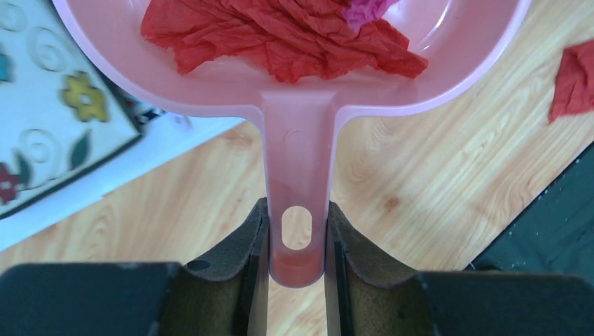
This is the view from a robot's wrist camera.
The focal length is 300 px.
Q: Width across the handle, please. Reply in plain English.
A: Looks like 2.4 cm.
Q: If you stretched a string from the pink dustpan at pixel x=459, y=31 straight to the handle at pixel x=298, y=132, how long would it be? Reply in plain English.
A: Best guess: 7.0 cm.
